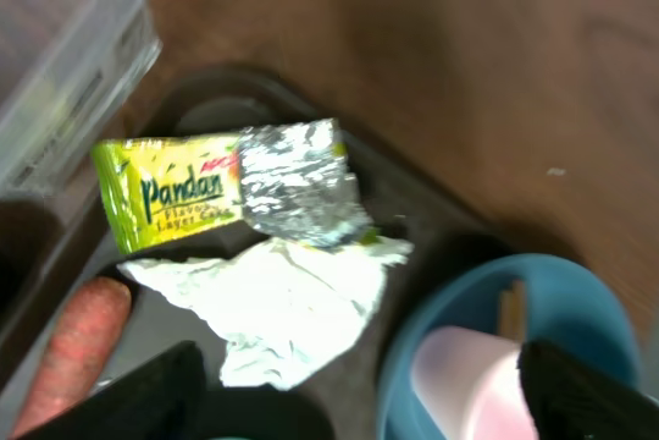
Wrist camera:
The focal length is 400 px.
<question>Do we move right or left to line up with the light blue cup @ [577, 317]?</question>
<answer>I'm going with right.</answer>
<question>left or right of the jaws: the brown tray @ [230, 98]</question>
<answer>For the brown tray @ [230, 98], it's left.</answer>
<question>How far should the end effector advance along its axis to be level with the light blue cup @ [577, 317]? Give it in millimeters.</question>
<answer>It's 161 mm.</answer>
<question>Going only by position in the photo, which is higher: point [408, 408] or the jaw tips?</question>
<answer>In the photo, the jaw tips appear higher than point [408, 408].</answer>
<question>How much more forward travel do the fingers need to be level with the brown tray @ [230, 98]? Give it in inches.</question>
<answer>It's 6.5 in.</answer>
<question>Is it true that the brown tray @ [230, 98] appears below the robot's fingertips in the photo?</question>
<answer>No.</answer>
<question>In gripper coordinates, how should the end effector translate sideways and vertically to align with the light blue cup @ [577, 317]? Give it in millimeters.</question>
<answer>It's 163 mm to the right and 121 mm down in the gripper's frame.</answer>
